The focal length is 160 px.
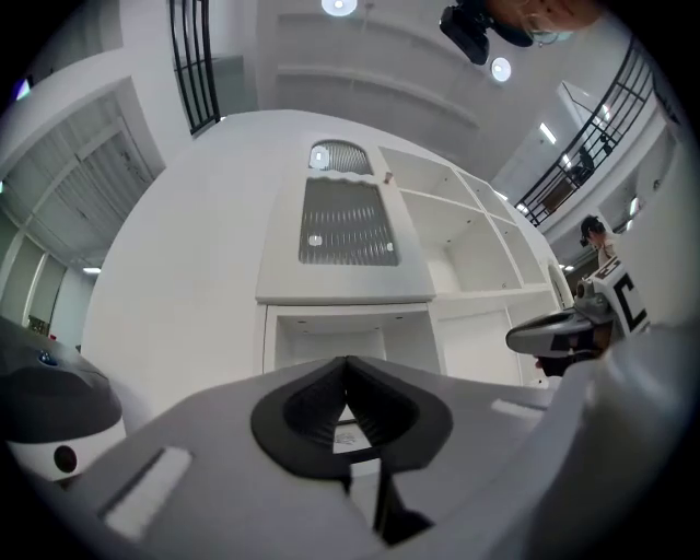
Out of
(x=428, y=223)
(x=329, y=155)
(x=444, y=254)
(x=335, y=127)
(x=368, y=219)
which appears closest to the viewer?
(x=368, y=219)

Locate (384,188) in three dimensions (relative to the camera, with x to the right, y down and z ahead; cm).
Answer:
(9.2, -22.4, 37.9)

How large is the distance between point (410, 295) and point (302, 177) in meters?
0.351

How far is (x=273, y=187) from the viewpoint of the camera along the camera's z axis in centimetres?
67.6

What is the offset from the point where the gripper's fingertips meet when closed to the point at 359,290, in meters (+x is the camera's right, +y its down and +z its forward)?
(0.009, -0.034, 0.138)

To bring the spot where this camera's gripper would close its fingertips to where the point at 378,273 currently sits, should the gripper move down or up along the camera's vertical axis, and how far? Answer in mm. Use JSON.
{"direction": "up", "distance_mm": 59}

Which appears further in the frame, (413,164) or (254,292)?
(413,164)

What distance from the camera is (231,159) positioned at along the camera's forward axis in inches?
30.12

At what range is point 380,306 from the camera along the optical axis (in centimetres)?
25.9

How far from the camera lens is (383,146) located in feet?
1.819

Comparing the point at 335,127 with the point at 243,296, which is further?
the point at 335,127

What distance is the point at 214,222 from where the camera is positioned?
545 millimetres

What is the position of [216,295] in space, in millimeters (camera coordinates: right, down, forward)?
(-411, 57, 434)

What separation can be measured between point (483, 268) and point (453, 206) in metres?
0.254

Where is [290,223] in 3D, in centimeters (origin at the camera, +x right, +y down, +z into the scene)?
(-10.4, -9.8, 28.2)

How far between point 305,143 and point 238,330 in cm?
61.3

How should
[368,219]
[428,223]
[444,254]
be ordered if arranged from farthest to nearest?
[444,254] > [428,223] > [368,219]

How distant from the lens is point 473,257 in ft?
1.793

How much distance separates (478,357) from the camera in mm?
486

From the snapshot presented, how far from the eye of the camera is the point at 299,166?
1.213 feet

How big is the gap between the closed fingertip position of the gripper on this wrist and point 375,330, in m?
0.381

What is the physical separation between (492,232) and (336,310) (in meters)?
0.601

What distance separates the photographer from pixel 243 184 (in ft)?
2.176

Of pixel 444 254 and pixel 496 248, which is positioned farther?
pixel 444 254

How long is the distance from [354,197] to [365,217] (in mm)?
65

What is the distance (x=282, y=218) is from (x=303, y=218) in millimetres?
39

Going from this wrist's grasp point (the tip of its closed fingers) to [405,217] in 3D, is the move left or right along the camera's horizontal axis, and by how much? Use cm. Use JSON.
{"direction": "right", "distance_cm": 12.0}
